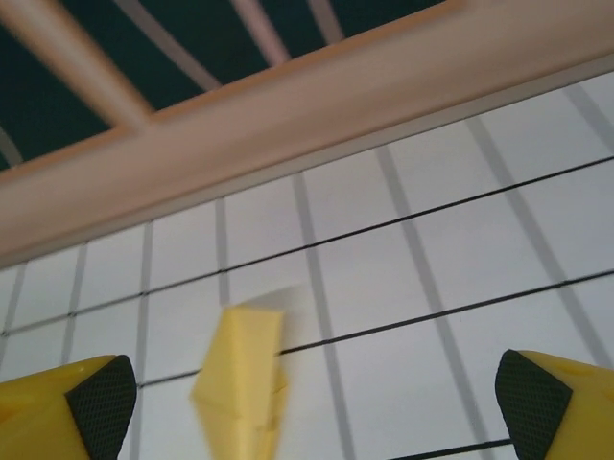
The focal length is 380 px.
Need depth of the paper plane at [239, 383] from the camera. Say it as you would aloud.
three hundred thirty-four millimetres
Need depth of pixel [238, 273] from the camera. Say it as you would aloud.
four hundred three millimetres
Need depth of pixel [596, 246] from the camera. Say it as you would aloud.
three hundred thirteen millimetres
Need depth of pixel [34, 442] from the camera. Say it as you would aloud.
sixty-two millimetres
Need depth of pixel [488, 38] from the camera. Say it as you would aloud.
three hundred sixty-six millimetres
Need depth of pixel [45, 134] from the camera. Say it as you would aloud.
three hundred ninety-four millimetres
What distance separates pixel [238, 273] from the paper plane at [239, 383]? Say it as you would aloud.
one hundred fifteen millimetres
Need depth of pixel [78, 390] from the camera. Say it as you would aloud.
seventy-three millimetres
